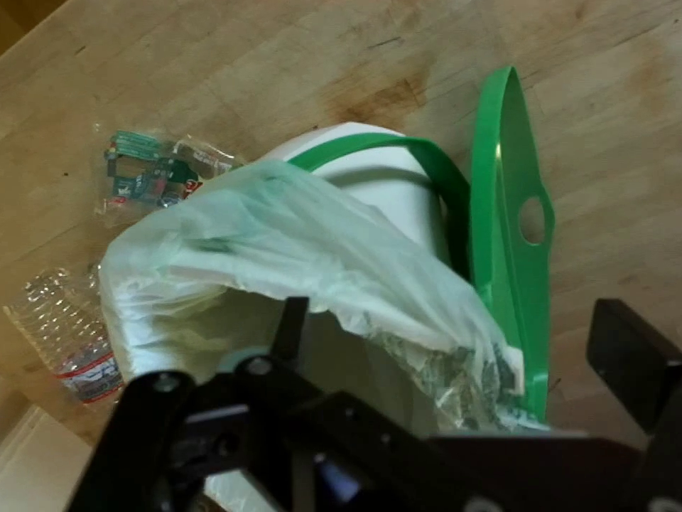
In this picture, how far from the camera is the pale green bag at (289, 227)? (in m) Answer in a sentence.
The camera is separated from the pale green bag at (289, 227) by 0.210 metres.
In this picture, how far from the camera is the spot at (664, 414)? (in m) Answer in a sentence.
The camera is separated from the spot at (664, 414) by 0.092 metres.
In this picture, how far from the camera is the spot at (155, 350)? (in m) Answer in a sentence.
The camera is separated from the spot at (155, 350) by 0.280 metres.
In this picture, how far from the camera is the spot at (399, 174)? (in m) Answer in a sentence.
The camera is separated from the spot at (399, 174) by 0.301 metres.
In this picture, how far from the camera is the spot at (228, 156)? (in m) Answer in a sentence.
The camera is separated from the spot at (228, 156) by 0.423 metres.
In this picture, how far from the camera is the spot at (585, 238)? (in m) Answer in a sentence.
The camera is separated from the spot at (585, 238) by 0.422 metres.
